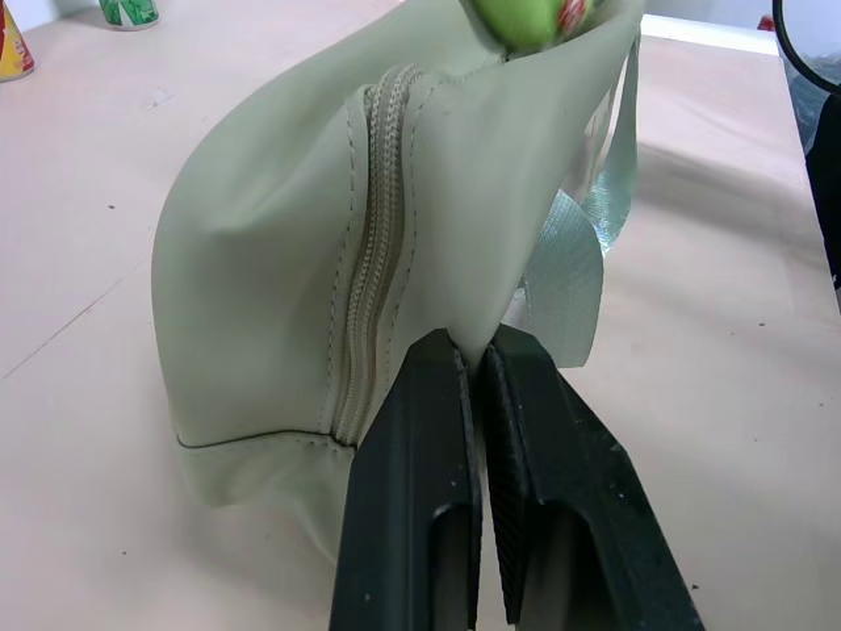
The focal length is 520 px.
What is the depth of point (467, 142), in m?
0.091
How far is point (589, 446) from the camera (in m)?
0.065
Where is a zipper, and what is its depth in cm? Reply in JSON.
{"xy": [386, 99], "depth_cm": 9.4}
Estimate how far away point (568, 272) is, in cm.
12.1
